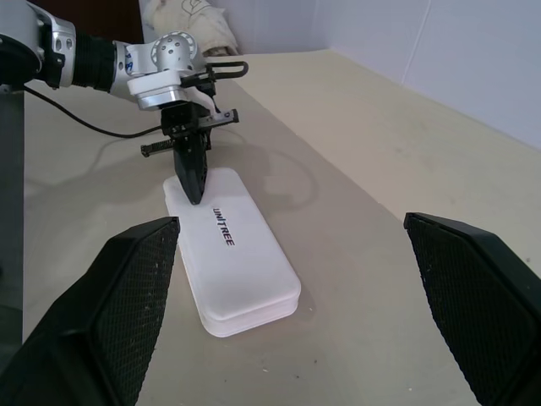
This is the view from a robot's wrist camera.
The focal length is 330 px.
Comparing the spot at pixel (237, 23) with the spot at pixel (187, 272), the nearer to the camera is the spot at pixel (187, 272).
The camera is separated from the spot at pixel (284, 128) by 21.1 in.
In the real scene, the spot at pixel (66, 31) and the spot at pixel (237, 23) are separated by 29.7 in, point to point.
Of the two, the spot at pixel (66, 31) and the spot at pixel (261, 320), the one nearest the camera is the spot at pixel (261, 320).
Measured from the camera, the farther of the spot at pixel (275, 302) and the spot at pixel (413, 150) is the spot at pixel (413, 150).
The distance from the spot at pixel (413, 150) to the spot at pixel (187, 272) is 16.0 in.
